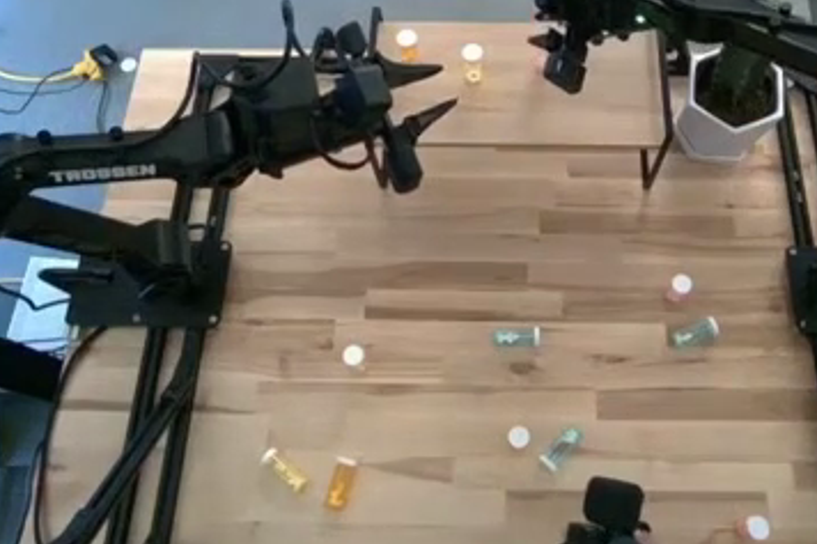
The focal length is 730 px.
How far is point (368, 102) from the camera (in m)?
0.72
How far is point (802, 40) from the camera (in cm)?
70.8
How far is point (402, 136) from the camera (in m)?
0.78
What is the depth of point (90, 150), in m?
0.69
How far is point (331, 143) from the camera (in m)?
0.77
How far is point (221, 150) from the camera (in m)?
0.73
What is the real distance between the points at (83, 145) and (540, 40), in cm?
53.1
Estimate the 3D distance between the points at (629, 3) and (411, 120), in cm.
27.6
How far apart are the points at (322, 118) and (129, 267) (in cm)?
33.6
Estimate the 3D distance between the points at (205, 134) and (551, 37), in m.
0.42
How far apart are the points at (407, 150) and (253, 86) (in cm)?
17.0
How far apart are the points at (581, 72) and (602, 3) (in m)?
0.09
